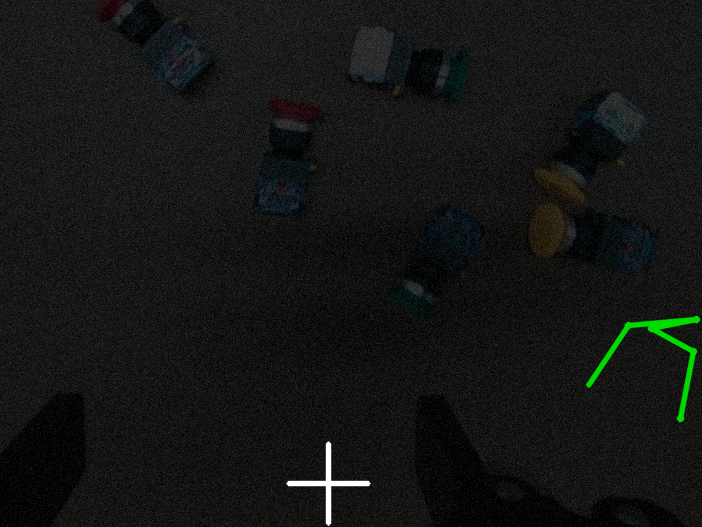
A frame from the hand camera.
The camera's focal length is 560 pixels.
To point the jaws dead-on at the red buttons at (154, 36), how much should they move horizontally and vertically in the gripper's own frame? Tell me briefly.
Go 0.077 m to the left and 0.147 m up.
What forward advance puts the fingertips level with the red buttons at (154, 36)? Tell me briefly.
Roughly 0.218 m ahead of the tips.
